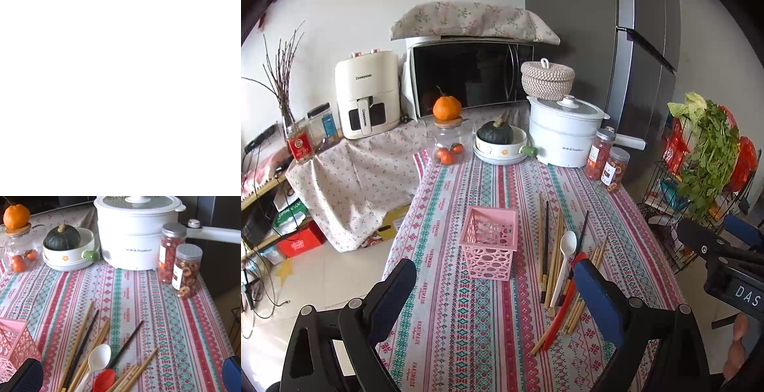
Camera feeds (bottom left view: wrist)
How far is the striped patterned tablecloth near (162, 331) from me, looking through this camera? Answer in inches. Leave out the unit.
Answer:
16.6
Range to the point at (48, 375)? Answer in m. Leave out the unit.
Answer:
0.344
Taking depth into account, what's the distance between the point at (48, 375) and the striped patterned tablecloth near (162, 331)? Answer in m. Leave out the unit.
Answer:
0.241
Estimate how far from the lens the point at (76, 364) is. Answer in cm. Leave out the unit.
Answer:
36.2
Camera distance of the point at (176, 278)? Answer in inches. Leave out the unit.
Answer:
18.6
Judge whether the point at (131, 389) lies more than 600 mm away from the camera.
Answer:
nope
